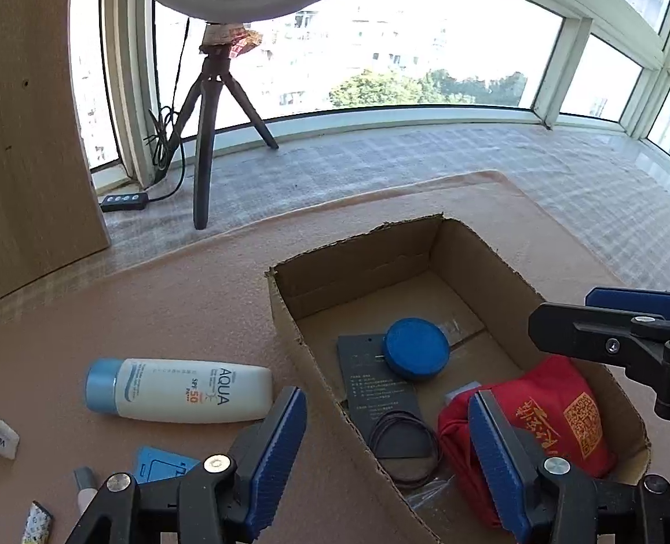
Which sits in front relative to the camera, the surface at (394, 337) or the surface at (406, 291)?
the surface at (394, 337)

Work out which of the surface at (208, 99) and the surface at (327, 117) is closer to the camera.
the surface at (208, 99)

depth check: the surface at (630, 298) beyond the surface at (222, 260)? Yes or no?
no

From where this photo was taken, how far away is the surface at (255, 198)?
408 mm

